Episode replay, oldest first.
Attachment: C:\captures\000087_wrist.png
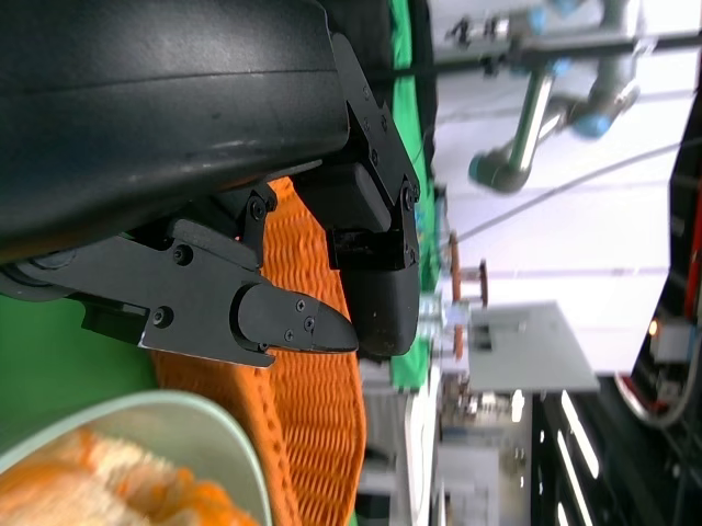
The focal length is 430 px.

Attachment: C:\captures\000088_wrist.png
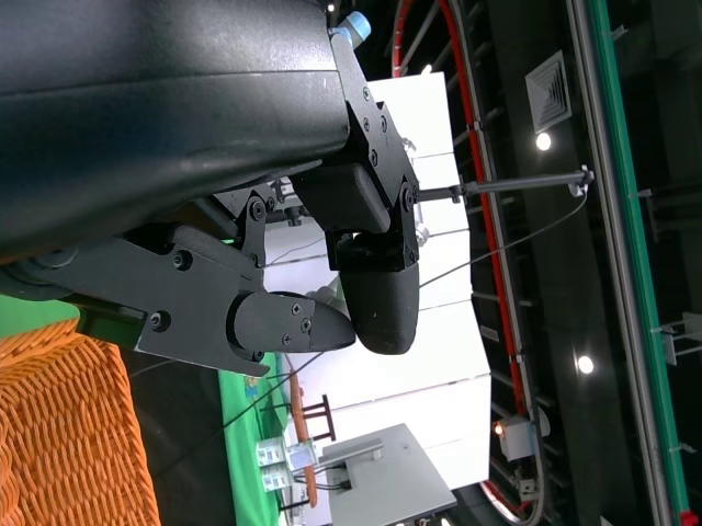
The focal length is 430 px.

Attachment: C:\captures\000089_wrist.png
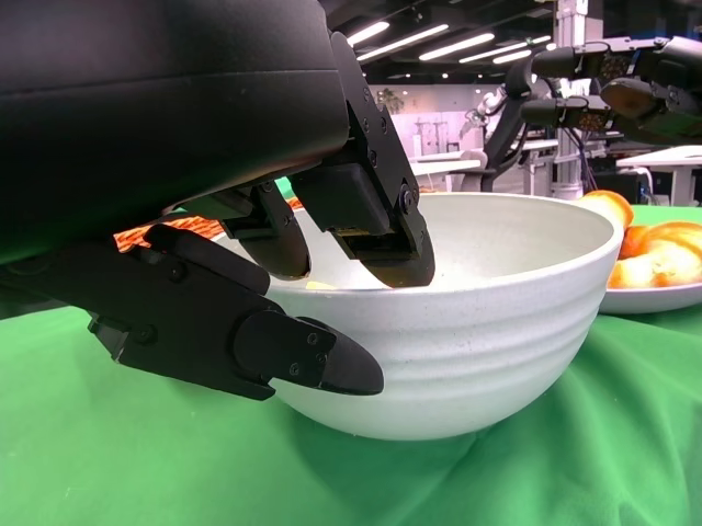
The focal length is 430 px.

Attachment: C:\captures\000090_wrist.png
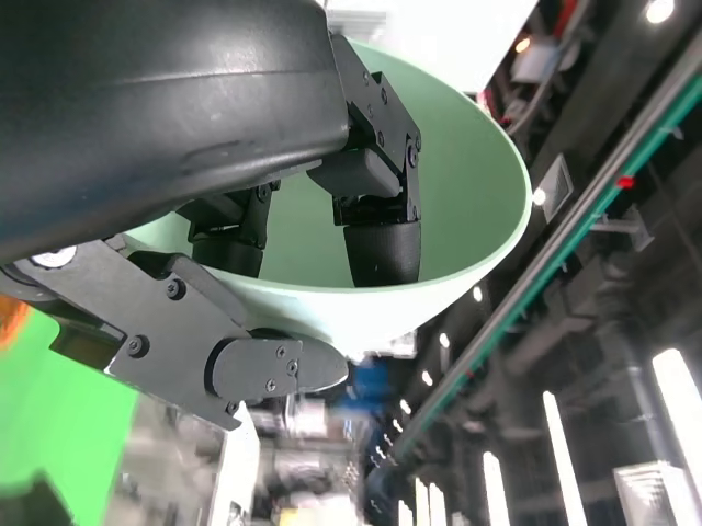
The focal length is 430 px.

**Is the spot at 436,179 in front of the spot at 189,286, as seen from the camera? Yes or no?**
No

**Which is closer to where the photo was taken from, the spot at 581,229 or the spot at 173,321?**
The spot at 173,321

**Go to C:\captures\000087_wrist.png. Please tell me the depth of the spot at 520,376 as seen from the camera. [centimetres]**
127.3 centimetres

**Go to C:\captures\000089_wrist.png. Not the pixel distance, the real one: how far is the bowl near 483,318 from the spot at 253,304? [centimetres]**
6.9 centimetres

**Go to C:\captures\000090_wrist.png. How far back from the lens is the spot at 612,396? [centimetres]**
339.7 centimetres

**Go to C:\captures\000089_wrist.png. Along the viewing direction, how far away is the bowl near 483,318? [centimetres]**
12.7 centimetres

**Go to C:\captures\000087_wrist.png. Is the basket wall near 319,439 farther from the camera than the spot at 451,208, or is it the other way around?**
The spot at 451,208

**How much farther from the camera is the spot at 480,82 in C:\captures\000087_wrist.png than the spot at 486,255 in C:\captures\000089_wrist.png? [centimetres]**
145.6 centimetres

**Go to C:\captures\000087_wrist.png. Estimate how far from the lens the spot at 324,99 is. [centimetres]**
8.9 centimetres

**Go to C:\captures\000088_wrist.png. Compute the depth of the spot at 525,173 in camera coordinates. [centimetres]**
328.5 centimetres

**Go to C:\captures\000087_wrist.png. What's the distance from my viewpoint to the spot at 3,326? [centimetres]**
18.0 centimetres

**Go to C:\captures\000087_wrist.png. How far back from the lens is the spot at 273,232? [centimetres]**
35.8 centimetres

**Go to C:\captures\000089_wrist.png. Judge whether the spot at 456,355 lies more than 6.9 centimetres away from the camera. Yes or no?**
Yes

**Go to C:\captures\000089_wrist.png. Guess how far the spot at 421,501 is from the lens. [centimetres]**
16.9 centimetres

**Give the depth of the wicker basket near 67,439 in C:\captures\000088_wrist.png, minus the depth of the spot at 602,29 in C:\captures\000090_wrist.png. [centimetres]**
-302.9 centimetres

